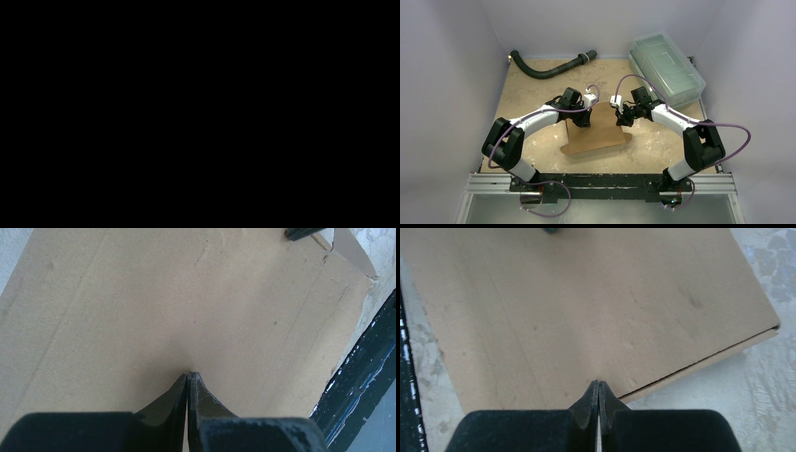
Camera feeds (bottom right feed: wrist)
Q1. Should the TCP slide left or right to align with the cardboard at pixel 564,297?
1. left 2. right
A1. 1.

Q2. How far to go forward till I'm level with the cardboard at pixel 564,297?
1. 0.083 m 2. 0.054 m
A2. 2.

